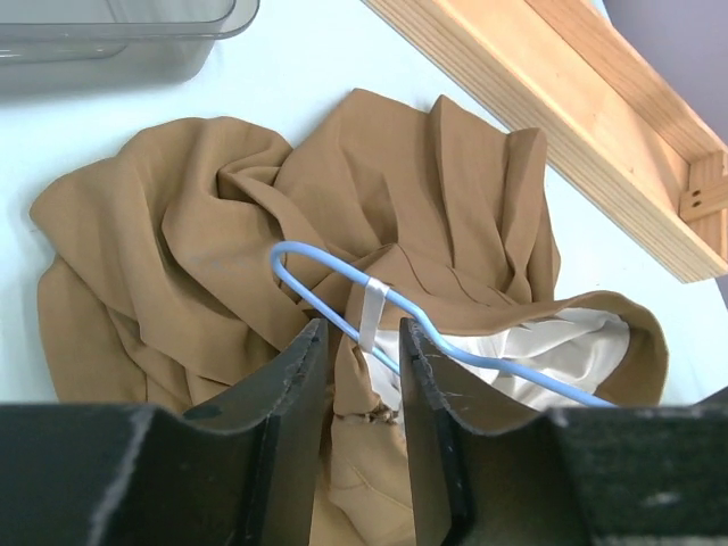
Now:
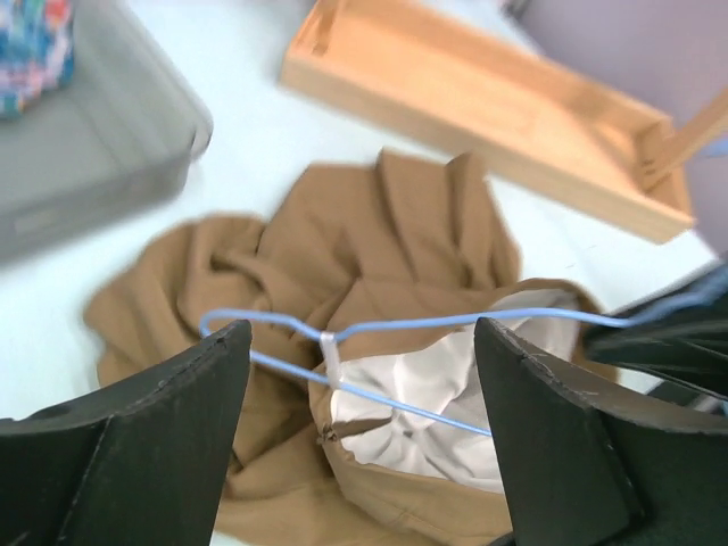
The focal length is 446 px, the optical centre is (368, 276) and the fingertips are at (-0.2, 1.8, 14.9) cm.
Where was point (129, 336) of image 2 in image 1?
[89, 251]
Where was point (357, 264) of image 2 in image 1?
[393, 227]
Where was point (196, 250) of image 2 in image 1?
[199, 159]
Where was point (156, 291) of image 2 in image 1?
[138, 201]
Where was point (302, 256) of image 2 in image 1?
[328, 201]
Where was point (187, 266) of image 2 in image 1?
[184, 178]
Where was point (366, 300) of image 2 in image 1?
[409, 269]
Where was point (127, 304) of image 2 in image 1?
[95, 208]
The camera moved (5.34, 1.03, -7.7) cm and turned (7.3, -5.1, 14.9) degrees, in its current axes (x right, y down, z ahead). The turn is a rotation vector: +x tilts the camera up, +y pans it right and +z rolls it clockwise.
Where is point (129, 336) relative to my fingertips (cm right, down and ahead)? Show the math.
Match in image 1: (89, 251)
Lens distortion: small
Corrected for the turn = (89, 251) rotated by (-7.3, 5.1, -14.9) degrees = (148, 372)
Disparity in y = 372 − 336 = 36 px
Pixels from centre = 372 − 276 = 96 px
Depth = (focal length × move down − pixels from centre × move ahead) ÷ disparity = (446 × 1.03 − 96 × (-7.7)) ÷ 36 = (459.38 − (-739.2)) ÷ 36 = 1198.58 ÷ 36 = 33.3 cm
Right of the camera ≈ -18.0 cm
Down from the camera ≈ 4.5 cm
From the fingertips = (right, down, depth) − fingertips = (-18.0, 4.5, 33.3) − (-0.2, 1.8, 14.9) = (-17.8, 2.7, 18.4) cm
Between the fingers? no
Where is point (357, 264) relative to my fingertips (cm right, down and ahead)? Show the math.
Match in image 1: (393, 227)
Lens distortion: small
Corrected for the turn = (393, 227) rotated by (-7.3, 5.1, -14.9) degrees = (426, 273)
Disparity in x = 426 − 357 = 69 px
Pixels from centre = 426 − 368 = 58 px
Depth = (focal length × move right − pixels from centre × move ahead) ÷ disparity = (446 × 5.34 − 58 × (-7.7)) ÷ 69 = (2381.64 − (-446.6)) ÷ 69 = 2828.24 ÷ 69 = 41.0 cm
Right of the camera = (x − centre x) × depth ÷ focal length = (357 − 368) × 41.0 ÷ 446 = -1.0 cm
Down from the camera = (y − centre y) × depth ÷ focal length = (264 − 276) × 41.0 ÷ 446 = -1.1 cm
From the fingertips = (right, down, depth) − fingertips = (-1.0, -1.1, 41.0) − (-0.2, 1.8, 14.9) = (-0.8, -2.9, 26.1) cm
Between the fingers? no
